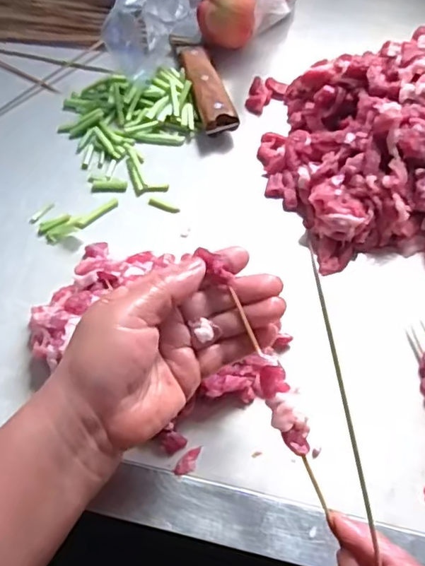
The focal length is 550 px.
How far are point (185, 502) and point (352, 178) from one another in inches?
11.12

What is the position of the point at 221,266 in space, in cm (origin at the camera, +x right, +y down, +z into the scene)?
(0.5, -1.0, 33.4)

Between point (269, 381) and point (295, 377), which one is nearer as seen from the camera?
point (269, 381)

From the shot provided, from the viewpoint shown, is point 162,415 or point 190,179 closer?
point 162,415

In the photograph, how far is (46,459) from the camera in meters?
0.287

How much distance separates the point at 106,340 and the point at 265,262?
19.7 cm

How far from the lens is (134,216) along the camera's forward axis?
0.479 m

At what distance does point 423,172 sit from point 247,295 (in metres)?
0.212

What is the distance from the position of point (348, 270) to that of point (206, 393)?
173mm

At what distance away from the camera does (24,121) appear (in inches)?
20.93

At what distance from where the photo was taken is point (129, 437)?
306 mm

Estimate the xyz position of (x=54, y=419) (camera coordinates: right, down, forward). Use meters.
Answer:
(-0.084, 0.072, 0.290)

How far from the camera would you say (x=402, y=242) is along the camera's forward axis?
1.523 feet

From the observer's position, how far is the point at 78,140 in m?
0.518

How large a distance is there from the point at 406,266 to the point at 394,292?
30 mm

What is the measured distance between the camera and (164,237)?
1.543ft

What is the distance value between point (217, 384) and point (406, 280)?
19.4 centimetres

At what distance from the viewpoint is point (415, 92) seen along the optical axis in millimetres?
465

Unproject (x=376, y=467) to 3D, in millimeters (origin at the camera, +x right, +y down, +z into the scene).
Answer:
(113, 128, 382)

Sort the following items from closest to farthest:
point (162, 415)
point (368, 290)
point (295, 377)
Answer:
point (162, 415), point (295, 377), point (368, 290)

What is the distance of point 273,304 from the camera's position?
0.338m

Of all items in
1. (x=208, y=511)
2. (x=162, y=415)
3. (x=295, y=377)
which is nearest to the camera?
(x=162, y=415)

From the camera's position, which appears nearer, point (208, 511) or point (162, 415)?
point (162, 415)
